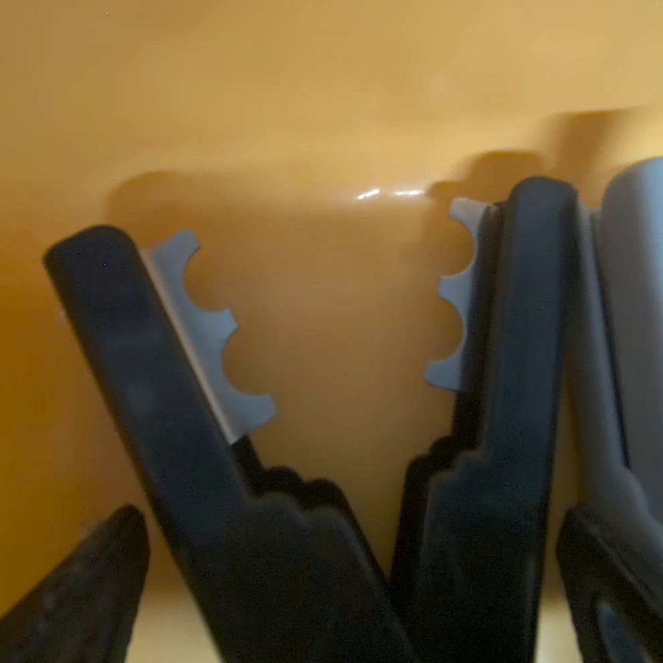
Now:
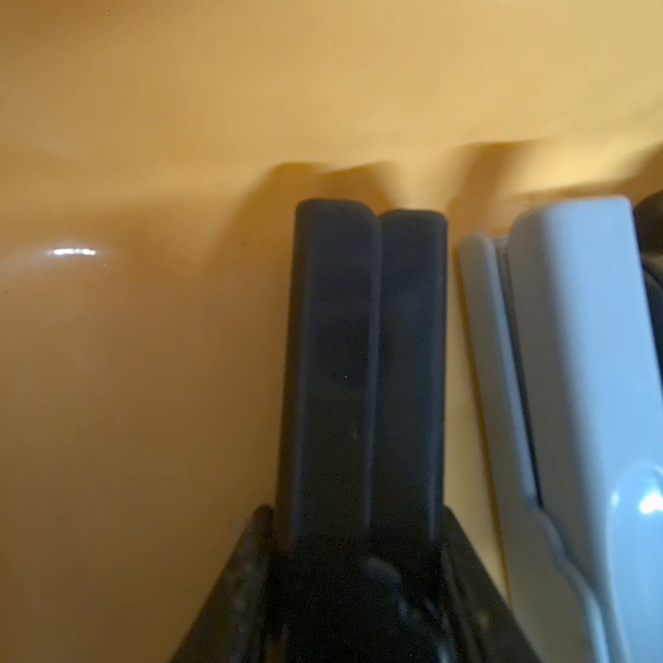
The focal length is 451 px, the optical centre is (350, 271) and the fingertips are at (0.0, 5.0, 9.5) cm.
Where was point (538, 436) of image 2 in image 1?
[628, 392]
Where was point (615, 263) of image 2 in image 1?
out of view
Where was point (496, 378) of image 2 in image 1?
[585, 339]
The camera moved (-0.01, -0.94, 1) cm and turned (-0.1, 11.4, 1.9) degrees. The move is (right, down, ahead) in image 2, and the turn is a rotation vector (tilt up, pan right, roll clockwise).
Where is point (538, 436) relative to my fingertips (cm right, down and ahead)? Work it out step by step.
Match in image 1: (628, 392)
Lens distortion: small
Without the rotation = (628, 392) rotated by (0.1, -11.4, -1.9) degrees = (520, 373)
Shift in y = 373 − 436 = -63 px
Pixels from centre = 373 − 271 = 102 px
Depth = (focal length × move down − pixels from centre × move ahead) ÷ shift = (451 × (-0.94) − 102 × 1) ÷ (-63) = (-423.94 − 102) ÷ (-63) = -525.94 ÷ (-63) = 8.3 cm
Right of the camera ≈ 3.5 cm
Down from the camera ≈ 2.9 cm
From the fingertips = (right, down, depth) − fingertips = (3.5, 2.9, 8.3) − (0.0, 5.0, 9.5) = (3.5, -2.1, -1.2) cm
Between the fingers? no
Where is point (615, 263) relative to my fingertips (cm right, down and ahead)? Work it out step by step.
Match in image 1: out of view, so can't triangulate
Depth by eye ≈ 8.4 cm
Right of the camera = (x − centre x) × depth ÷ focal length = (615 − 350) × 8.4 ÷ 451 = 4.9 cm
Down from the camera = (y − centre y) × depth ÷ focal length = (263 − 271) × 8.4 ÷ 451 = -0.1 cm
From the fingertips = (right, down, depth) − fingertips = (4.9, -0.1, 8.4) − (0.0, 5.0, 9.5) = (4.9, -5.1, -1.1) cm
Between the fingers? no
